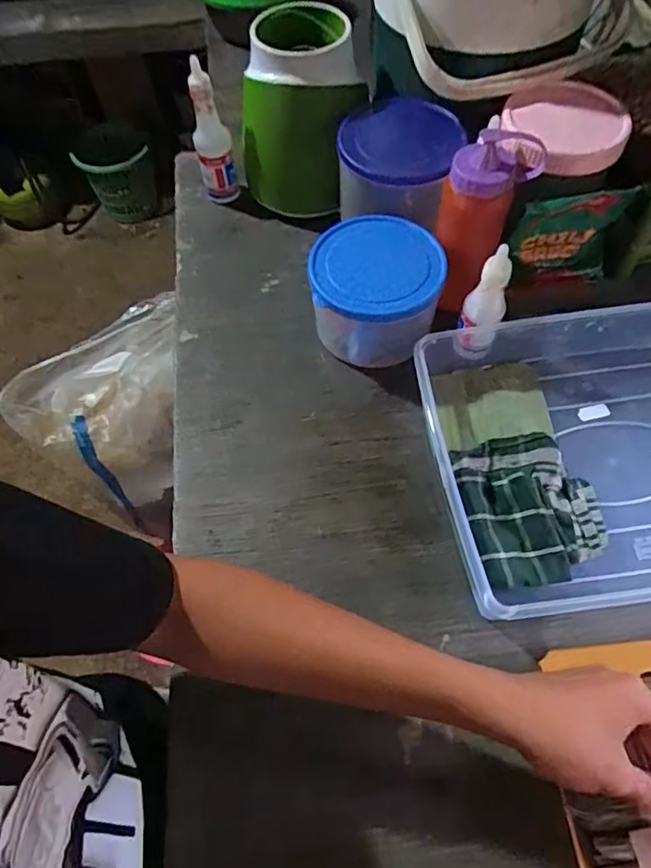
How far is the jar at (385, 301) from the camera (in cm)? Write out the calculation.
Opposite edges: (376, 215), (376, 369)
Real span ≈ 16.7 cm
Span in pixels = 369 - 215 = 154 px
Focal length ≈ 560 px
Distance from the camera = focal length * real span / span in pixels = 560 * 16.7 / 154 = 60.7 cm
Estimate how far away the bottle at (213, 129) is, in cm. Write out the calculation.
Opposite edges: (191, 54), (227, 202)
Real span ≈ 18.9 cm
Span in pixels = sqrt((227 - 191)^2 + (202 - 54)^2) = 152 px
Distance from the camera = focal length * real span / span in pixels = 560 * 18.9 / 152 = 69.6 cm
